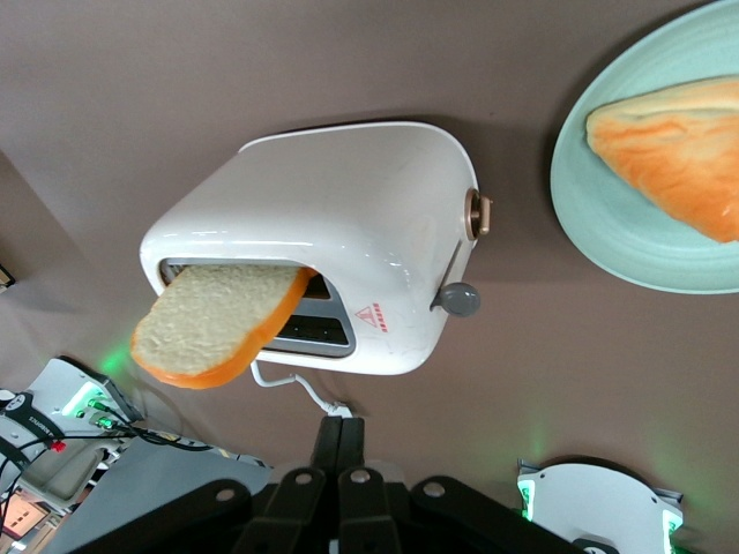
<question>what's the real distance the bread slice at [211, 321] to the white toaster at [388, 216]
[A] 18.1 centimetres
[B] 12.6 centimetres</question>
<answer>B</answer>
